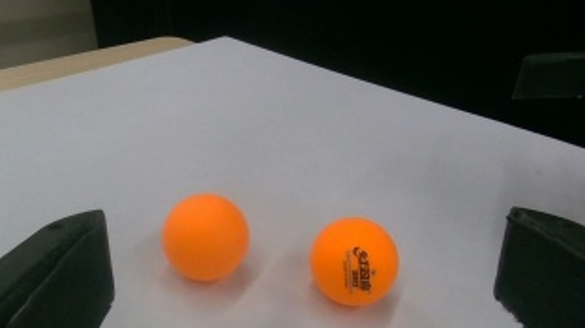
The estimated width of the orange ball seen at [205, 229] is 37 millimeters.
